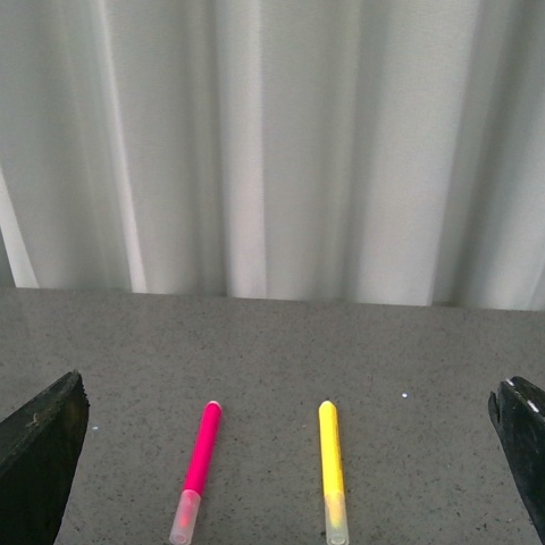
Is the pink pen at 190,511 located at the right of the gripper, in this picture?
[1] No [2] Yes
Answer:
1
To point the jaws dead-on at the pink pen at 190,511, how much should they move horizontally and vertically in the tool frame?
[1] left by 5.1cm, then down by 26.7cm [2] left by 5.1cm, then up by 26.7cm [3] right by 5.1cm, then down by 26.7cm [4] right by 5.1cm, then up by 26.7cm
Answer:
1
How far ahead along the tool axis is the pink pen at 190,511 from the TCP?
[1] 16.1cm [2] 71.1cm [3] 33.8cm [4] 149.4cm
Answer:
1
